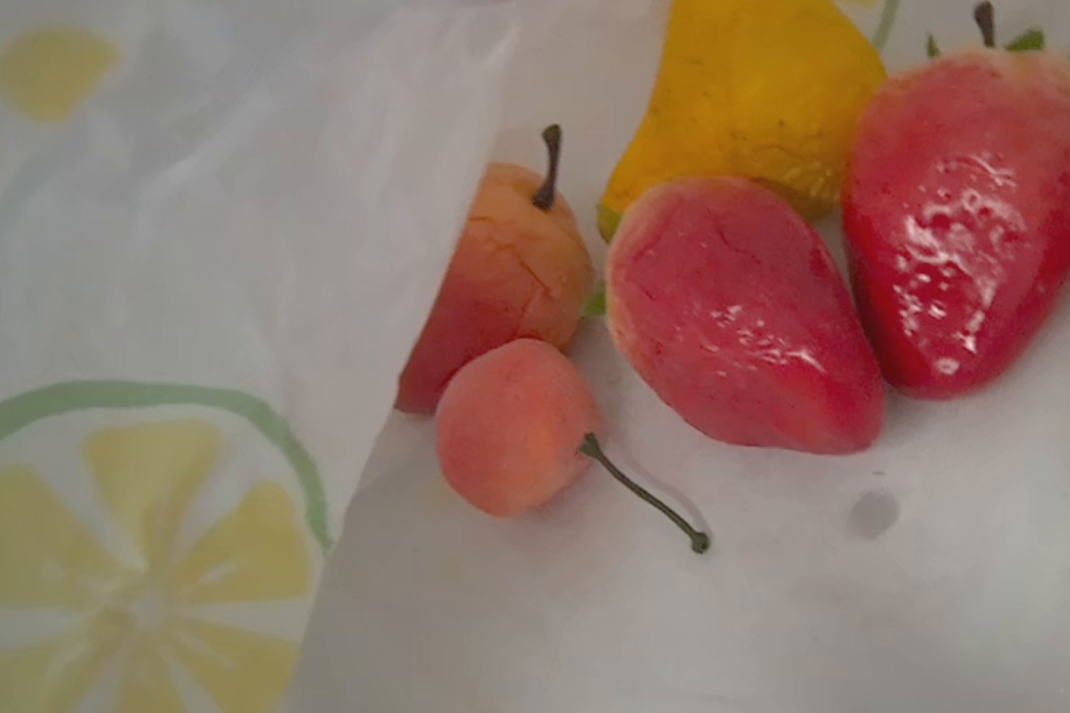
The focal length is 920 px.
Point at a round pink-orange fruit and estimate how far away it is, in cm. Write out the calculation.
Position in the image: (512, 429)
Edge pixels: (441, 465), (590, 391)
Span in pixels = sqrt((590 - 441)^2 + (465 - 391)^2) = 166 px
True span ≈ 3.9 cm
Depth = focal length * true span / span in pixels = 920 * 3.9 / 166 = 21.6 cm
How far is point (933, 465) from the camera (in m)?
0.196
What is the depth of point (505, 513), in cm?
21.7
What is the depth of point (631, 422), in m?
0.231
